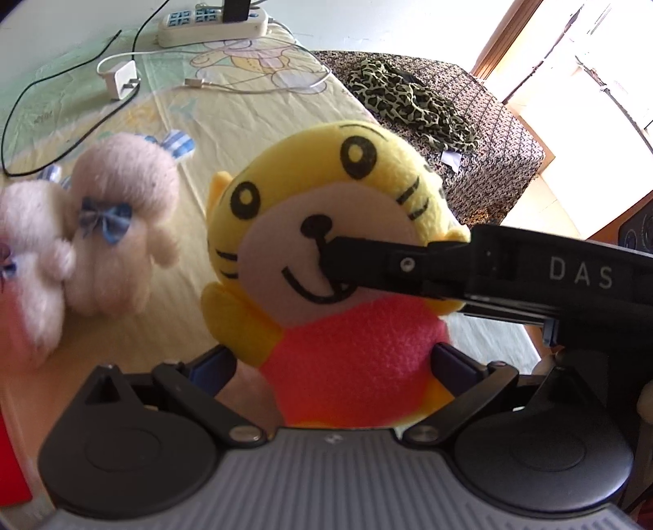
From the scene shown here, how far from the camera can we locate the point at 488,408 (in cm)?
6.9

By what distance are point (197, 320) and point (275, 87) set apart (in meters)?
0.272

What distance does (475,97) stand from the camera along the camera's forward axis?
0.752 metres

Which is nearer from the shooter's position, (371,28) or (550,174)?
(371,28)

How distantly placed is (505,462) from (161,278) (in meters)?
0.208

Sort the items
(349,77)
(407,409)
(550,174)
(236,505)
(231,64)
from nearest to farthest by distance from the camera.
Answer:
(236,505) → (407,409) → (231,64) → (349,77) → (550,174)

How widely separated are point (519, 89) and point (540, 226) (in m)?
0.947

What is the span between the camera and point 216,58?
30.2cm

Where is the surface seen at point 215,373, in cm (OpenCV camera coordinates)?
(-4.8, 4.0, 10.9)

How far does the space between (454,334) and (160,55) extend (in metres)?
0.485

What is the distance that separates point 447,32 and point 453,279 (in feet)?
3.388

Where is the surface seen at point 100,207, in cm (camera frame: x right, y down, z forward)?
(-14.1, -3.8, 13.8)

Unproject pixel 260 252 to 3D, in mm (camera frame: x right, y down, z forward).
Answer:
(-29, -7, 114)

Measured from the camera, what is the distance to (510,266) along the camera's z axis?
6.8 centimetres

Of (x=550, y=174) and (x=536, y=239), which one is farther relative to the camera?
(x=550, y=174)

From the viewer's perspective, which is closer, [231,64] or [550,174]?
[231,64]

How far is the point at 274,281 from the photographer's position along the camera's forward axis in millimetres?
117

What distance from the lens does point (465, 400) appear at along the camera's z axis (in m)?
0.071

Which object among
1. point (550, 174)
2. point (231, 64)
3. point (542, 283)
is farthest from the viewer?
point (550, 174)

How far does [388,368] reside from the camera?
0.113m

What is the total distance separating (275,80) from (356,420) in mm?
355

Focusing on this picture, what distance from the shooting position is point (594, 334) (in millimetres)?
82

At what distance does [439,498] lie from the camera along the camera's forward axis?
4.1 centimetres
